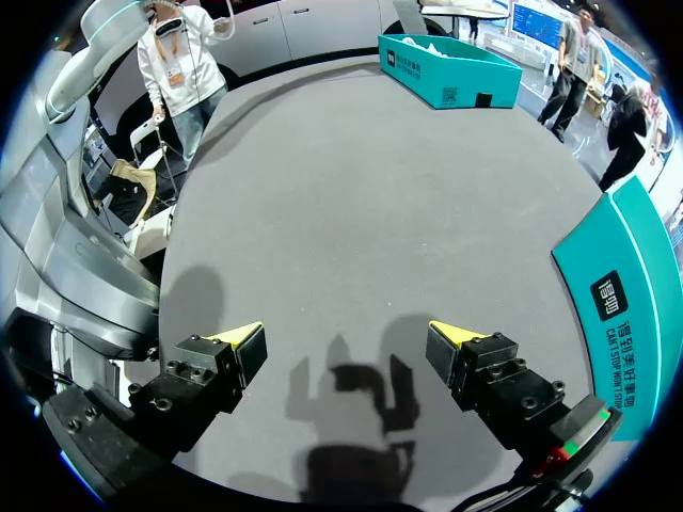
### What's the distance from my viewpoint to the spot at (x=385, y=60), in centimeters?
I'd estimate 54.0cm.

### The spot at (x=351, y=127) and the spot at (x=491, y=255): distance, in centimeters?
About 35.3cm, straight-line.

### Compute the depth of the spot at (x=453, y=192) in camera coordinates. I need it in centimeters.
It's roughly 30.7cm from the lens.

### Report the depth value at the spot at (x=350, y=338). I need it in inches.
Maybe 9.0in.

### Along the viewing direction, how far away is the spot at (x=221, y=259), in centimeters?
Its depth is about 30.0cm.

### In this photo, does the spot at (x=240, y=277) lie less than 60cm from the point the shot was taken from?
yes

